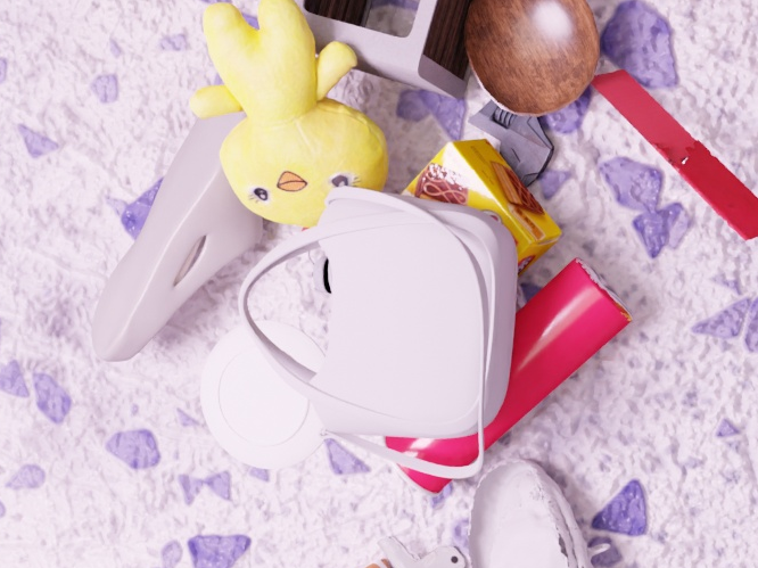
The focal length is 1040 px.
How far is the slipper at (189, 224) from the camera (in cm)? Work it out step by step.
Edges: (239, 114), (105, 361)
Physical size across the view ≈ 24.4 cm
Apparent size = √((239 − 105)² + (361 − 114)²) = 281 px
Distance from the camera = focal length × physical size ÷ apparent size = 1040 × 24.4 ÷ 281 = 90.3 cm
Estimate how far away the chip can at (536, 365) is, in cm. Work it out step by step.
Edges: (400, 469), (606, 287)
Physical size across the view ≈ 22.4 cm
Apparent size = √((606 − 400)² + (469 − 287)²) = 275 px
Distance from the camera = focal length × physical size ÷ apparent size = 1040 × 22.4 ÷ 275 = 84.7 cm
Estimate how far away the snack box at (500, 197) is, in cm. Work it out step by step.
Edges: (432, 157), (555, 243)
Physical size across the view ≈ 12.0 cm
Apparent size = √((555 − 432)² + (243 − 157)²) = 150 px
Distance from the camera = focal length × physical size ÷ apparent size = 1040 × 12.0 ÷ 150 = 83.2 cm
